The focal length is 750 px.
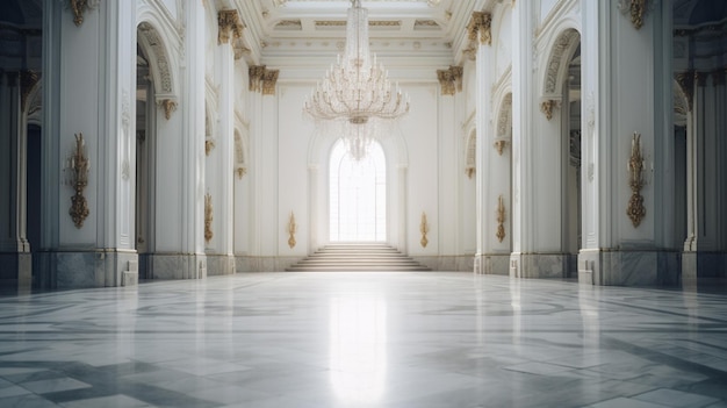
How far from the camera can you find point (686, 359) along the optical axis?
3.50 m

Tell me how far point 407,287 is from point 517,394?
8549mm

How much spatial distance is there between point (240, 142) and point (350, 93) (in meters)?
6.43

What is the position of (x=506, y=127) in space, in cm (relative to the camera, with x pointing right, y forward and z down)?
(366, 1909, -195)

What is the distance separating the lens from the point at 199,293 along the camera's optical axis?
30.8 feet

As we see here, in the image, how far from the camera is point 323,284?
12570 millimetres

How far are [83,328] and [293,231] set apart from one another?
19.9m

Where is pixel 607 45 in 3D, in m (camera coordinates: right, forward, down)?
(3.63, 11.13, -2.35)

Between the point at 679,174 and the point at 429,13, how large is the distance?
8958mm

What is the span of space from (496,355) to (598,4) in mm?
8980

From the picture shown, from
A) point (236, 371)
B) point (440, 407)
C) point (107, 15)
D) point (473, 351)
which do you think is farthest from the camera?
point (107, 15)

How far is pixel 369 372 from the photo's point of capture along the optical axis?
3.13 m

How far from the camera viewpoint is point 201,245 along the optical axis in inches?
626

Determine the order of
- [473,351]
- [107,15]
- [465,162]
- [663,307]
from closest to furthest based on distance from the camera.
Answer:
[473,351], [663,307], [107,15], [465,162]

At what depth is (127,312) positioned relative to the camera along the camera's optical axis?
6.36m

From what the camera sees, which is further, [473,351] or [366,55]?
[366,55]

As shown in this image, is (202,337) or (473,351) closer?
(473,351)

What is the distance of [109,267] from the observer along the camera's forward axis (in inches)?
419

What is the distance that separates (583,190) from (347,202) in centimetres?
1549

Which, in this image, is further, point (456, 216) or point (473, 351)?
point (456, 216)

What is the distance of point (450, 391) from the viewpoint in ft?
8.93

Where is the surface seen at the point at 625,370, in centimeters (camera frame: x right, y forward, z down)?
(111, 318, 71)

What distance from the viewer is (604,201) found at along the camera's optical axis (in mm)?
11102
